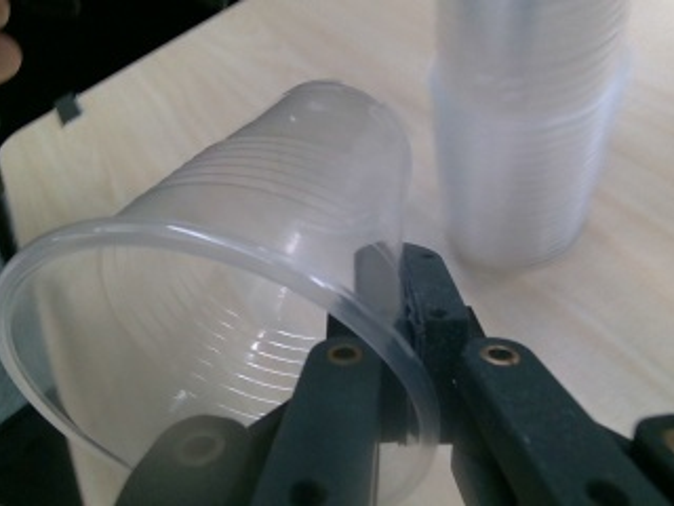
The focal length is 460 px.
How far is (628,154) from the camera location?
0.243 m

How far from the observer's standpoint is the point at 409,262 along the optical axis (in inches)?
3.99

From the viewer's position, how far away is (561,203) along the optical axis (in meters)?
0.190

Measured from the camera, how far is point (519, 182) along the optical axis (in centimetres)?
17.9

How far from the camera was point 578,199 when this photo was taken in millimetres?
193

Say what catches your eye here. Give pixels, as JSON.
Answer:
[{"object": "cup", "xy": [226, 262]}]

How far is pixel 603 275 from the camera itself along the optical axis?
0.209 m

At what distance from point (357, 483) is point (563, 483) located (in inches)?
0.85

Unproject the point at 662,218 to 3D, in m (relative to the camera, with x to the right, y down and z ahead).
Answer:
(0.160, -0.017, 0.217)

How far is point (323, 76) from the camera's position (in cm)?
35.7

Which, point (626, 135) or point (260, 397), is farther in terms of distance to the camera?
point (626, 135)

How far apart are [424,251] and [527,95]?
2.92 inches

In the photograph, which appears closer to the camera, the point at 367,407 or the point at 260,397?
the point at 367,407

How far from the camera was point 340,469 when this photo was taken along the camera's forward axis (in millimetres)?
50

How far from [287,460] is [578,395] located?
173mm

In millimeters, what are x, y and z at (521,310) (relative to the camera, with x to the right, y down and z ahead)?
(86, 27, 210)

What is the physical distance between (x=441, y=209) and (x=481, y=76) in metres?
0.112

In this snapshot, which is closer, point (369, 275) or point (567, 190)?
point (369, 275)
